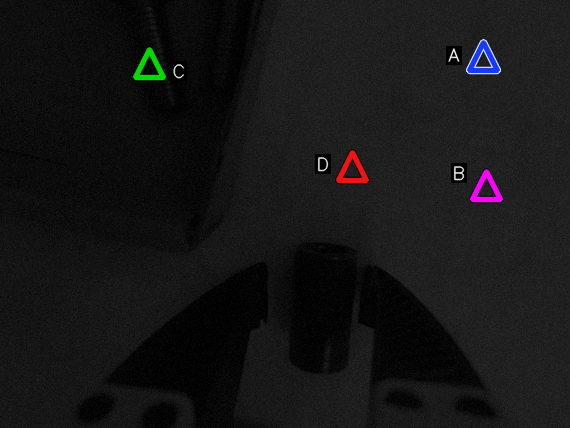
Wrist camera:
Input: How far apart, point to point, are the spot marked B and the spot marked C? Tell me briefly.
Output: About 10.3 cm.
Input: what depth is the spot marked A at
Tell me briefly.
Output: That's 11.5 cm.
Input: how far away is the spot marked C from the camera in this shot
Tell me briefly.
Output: Roughly 11.1 cm from the viewpoint.
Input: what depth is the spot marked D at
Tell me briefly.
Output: Looks like 12.1 cm.
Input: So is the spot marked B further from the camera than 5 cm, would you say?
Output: Yes
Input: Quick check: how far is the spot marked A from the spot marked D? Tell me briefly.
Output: Roughly 4.8 cm.
